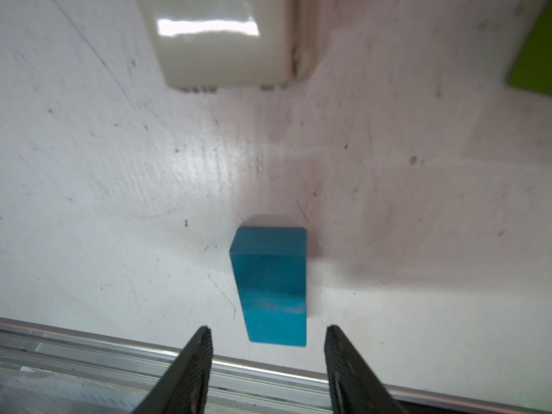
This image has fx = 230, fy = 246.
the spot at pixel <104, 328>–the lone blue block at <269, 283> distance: 15.3cm
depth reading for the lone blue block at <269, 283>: 9.4cm
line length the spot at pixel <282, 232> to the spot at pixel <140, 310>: 11.5cm
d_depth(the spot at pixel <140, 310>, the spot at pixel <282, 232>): 5.0cm
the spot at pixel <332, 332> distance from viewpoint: 8.8cm
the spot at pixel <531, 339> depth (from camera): 11.9cm
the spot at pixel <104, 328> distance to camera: 16.7cm
